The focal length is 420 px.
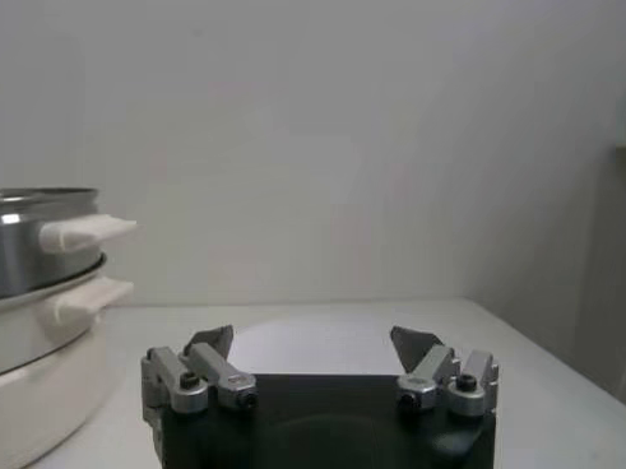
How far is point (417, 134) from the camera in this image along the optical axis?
72.4 centimetres

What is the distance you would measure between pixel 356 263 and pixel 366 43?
0.370 m

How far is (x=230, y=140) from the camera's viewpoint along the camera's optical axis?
69.6cm

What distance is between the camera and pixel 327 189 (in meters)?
0.726

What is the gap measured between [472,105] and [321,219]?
0.322m

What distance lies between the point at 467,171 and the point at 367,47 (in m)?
0.272

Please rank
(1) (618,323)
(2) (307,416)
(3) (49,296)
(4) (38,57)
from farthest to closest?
(1) (618,323), (4) (38,57), (3) (49,296), (2) (307,416)

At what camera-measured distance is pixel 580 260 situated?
79.5 centimetres

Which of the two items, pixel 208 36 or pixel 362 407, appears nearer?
pixel 362 407

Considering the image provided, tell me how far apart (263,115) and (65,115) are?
32.6cm

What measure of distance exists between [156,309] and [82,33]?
46.7 centimetres

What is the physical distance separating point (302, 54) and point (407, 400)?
2.113 feet

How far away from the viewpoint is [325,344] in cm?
57.5

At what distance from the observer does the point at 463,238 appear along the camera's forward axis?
766 millimetres

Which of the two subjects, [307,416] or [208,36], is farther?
[208,36]

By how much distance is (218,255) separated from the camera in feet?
2.392

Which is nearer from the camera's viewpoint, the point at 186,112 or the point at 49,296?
the point at 49,296

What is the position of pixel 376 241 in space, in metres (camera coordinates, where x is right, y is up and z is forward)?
(0.113, -0.012, 0.751)

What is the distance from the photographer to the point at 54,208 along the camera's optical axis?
33.0cm

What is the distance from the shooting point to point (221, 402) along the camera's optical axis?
0.470 ft

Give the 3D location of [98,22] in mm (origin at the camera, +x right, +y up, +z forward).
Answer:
(-342, 338, 646)

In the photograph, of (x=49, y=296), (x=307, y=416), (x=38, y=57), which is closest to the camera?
(x=307, y=416)

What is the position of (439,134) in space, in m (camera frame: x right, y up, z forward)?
(0.216, 0.172, 0.727)
